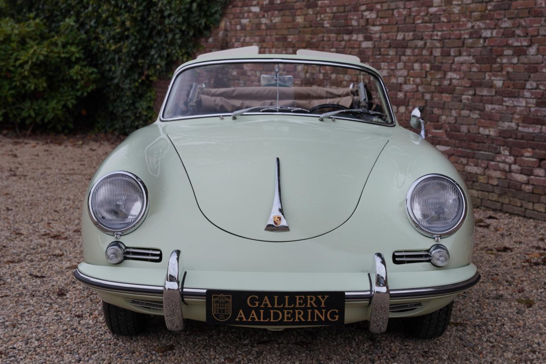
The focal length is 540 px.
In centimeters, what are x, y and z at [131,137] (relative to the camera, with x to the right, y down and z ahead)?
(-79, -25, 303)

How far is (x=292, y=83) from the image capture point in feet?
11.3

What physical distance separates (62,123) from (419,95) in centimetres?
655

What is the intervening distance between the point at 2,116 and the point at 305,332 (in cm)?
847

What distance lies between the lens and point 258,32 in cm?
762

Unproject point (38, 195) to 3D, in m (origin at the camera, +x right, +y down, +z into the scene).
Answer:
(-2.59, 0.15, 5.97)

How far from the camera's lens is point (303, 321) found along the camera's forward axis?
2.17 m

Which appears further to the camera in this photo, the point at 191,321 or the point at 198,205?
the point at 191,321

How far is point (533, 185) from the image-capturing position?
5.02 meters

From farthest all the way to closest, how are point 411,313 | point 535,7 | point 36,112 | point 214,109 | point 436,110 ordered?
point 36,112, point 436,110, point 535,7, point 214,109, point 411,313

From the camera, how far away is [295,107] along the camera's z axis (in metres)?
3.32

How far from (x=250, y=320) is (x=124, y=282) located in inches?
21.4

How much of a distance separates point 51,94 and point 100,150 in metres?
1.60

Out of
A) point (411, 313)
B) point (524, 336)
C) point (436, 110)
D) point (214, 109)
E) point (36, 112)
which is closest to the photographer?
point (411, 313)

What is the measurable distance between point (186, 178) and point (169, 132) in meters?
0.64

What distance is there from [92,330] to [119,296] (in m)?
0.72

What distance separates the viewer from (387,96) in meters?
3.49

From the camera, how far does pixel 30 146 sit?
8.86 meters

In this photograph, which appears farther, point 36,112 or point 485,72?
point 36,112

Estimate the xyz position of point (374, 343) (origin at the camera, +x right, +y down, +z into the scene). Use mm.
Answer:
(514, 820, 2761)

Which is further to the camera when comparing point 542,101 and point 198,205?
point 542,101

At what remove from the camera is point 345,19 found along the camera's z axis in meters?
6.49

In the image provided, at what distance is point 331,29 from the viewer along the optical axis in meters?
6.68
